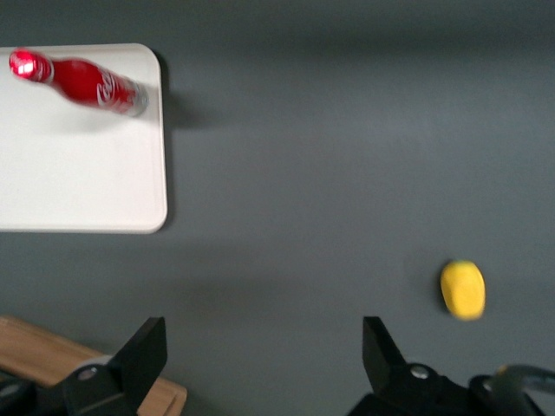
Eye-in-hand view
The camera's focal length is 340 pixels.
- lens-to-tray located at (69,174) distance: 50.5 cm.
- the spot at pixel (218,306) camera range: 51.9 cm.
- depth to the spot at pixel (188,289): 51.8 cm.
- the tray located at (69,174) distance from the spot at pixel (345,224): 42.3 cm.
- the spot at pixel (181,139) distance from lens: 48.8 cm.
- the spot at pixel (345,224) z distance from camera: 48.9 cm.
